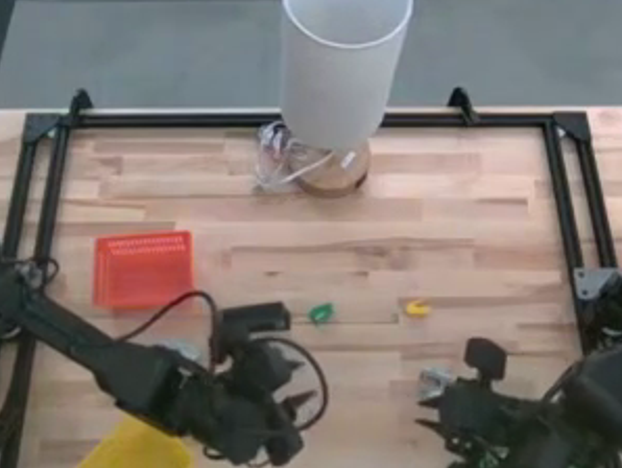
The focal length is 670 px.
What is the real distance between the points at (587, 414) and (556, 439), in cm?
4.0
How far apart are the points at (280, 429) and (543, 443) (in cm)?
28.7
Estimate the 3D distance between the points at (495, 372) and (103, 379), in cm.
45.4
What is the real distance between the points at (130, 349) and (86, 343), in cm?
4.6
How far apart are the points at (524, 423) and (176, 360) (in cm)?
38.3
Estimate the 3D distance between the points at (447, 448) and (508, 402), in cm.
9.1
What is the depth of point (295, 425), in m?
0.78
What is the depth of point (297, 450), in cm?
76.2
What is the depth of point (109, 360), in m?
0.70
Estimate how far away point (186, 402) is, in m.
0.71
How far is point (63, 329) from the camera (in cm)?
67.9
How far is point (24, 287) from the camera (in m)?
0.66
